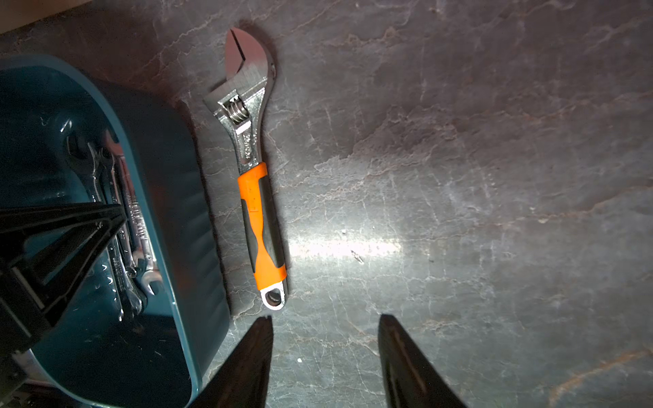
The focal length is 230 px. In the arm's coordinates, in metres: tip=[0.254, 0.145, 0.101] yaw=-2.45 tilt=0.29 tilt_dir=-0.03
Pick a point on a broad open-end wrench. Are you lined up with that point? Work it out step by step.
Broad open-end wrench: pixel (236, 102)
Spot straight below the gripper: (349, 236)
Offset right in the picture ≈ -0.080 m
Offset up in the picture ≈ 0.093 m
Picture right, in the arm's axes = (cos(yaw), sin(yaw)) = (cos(-2.45), sin(-2.45)) = (-0.770, -0.638)
Picture up, in the arm's axes = (-sin(yaw), cos(yaw)) = (0.638, -0.770)
Move = offset right × picture right + offset up × picture up = -0.080 × (-0.770, -0.638) + 0.093 × (0.638, -0.770) = (0.121, -0.021) m
Goal = tip + move = (0.254, 0.145) + (0.121, -0.021) = (0.375, 0.124) m
Length of the move = √(0.121² + (-0.021)²) = 0.123 m
Lined up (within 0.02 m)? 0.123 ≥ 0.02, so no
